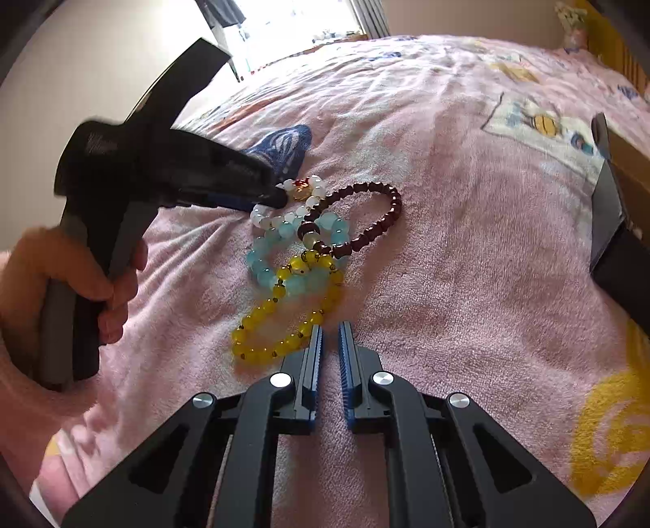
Input: Quick one: depth of the spot at pixel (247,219), in mm?
Output: Approx. 200mm.
Input: Quick check: how far is the spot at pixel (213,371) from the spot at pixel (366,365), in mm?
Output: Approx. 86mm.
Input: How far does the camera sit from the spot at pixel (532,332), in mm?
Output: Approx. 83mm.
